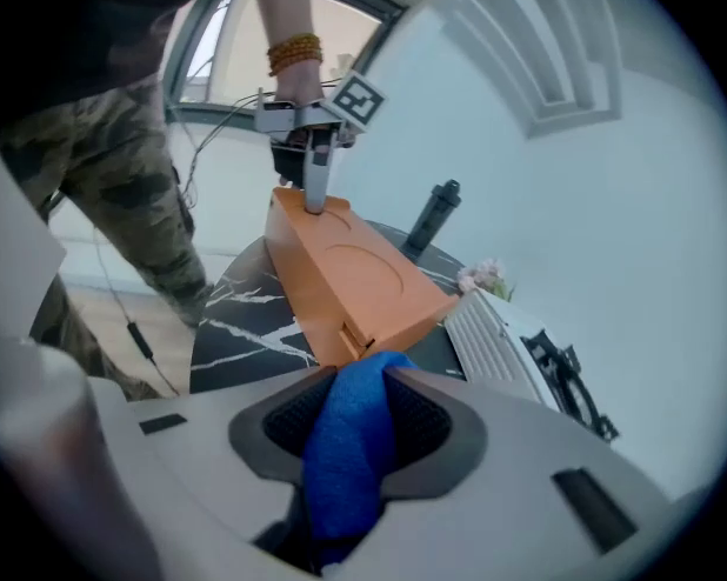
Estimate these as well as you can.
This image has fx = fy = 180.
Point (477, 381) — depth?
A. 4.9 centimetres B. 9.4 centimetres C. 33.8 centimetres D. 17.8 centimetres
D
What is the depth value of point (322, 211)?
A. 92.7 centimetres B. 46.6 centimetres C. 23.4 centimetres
C
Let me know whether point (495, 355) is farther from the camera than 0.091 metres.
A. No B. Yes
B
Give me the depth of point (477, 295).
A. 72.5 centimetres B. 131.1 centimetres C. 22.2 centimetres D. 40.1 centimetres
C
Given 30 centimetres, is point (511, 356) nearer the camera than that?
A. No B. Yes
B
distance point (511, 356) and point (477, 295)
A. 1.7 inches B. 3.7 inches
B
